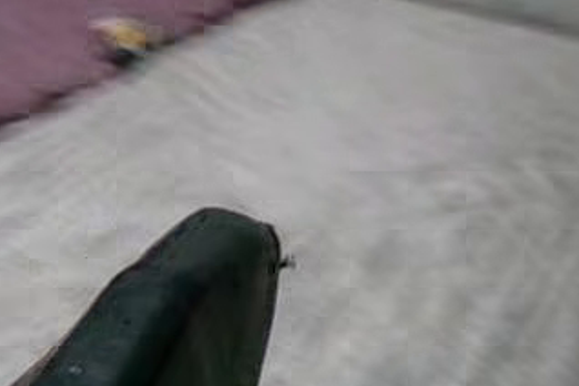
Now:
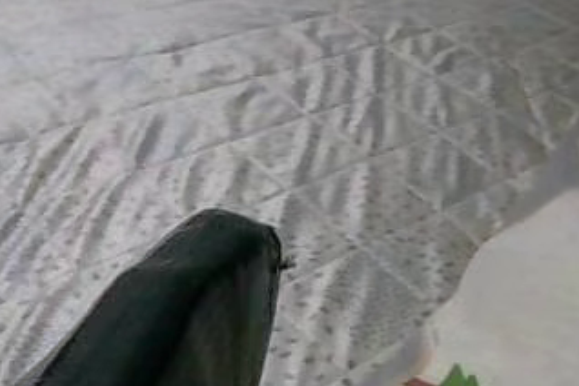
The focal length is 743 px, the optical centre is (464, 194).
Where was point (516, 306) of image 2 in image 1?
out of view
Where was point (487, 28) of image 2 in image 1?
out of view
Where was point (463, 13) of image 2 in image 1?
out of view
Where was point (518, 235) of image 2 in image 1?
out of view
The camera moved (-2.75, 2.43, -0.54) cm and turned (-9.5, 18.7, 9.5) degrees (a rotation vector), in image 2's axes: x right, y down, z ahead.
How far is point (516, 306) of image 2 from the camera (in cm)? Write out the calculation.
Match in image 1: out of view, so can't triangulate
Depth: about 43.4 cm
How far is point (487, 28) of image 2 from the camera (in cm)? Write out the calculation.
Match in image 1: out of view, so can't triangulate
Depth: about 101.1 cm
